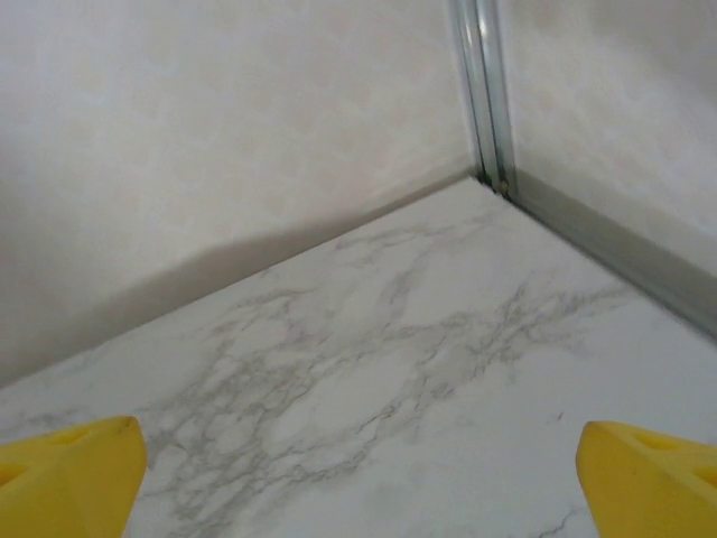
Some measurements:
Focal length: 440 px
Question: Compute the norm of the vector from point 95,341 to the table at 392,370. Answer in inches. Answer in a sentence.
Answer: The segment joining point 95,341 and the table at 392,370 has a length of 14.1 inches.

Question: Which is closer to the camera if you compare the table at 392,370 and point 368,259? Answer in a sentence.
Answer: Looking at the table at 392,370 and point 368,259, the camera sits closer to the table at 392,370.

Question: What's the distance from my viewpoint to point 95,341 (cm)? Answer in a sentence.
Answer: Point 95,341 is at a depth of 48.9 centimeters.

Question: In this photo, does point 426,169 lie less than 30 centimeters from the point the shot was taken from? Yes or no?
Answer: No.

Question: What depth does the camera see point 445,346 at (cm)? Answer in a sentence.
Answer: The distance from the camera to point 445,346 is 32.7 centimeters.

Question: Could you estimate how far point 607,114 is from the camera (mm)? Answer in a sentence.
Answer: From the lens, point 607,114 is about 340 millimeters away.

